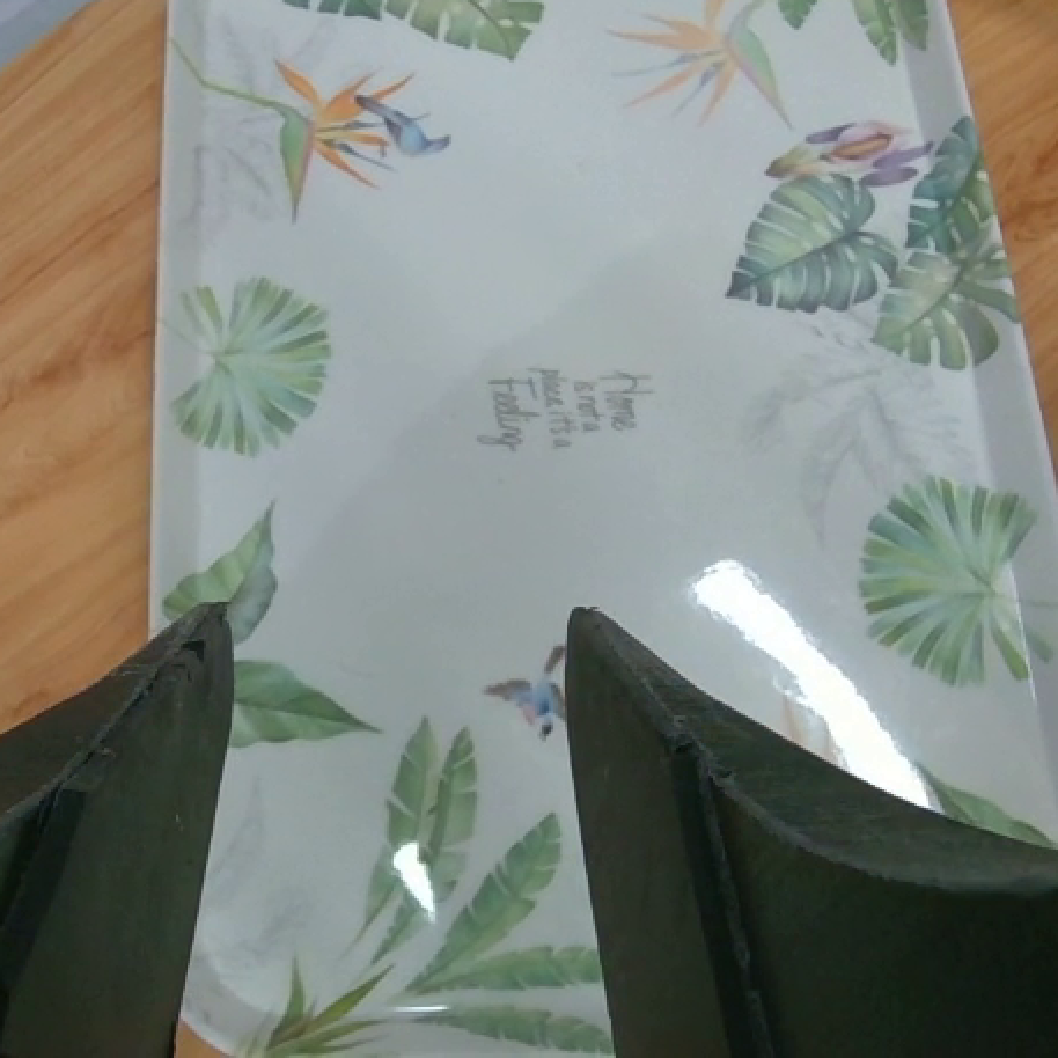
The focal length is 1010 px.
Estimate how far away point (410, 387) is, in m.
0.372
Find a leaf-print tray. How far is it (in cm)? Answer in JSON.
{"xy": [593, 357], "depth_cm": 36.9}
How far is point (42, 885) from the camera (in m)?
0.068
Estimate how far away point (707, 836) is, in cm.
8.2
